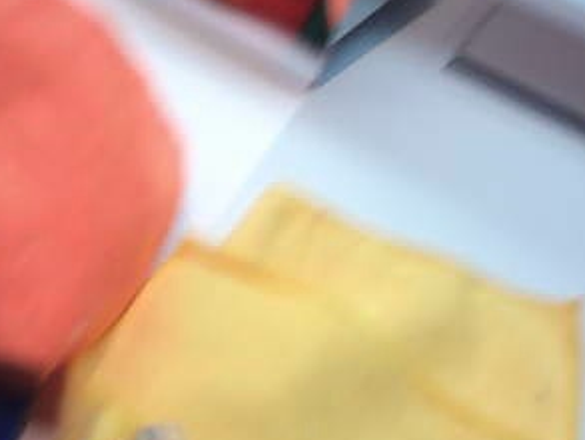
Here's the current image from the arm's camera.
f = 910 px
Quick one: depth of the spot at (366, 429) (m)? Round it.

0.39 m

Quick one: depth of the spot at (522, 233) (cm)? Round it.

51 cm

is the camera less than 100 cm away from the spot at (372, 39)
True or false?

true

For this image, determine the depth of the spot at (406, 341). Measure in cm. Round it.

43 cm

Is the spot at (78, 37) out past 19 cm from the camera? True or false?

true

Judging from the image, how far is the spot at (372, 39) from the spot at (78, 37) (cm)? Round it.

26 cm

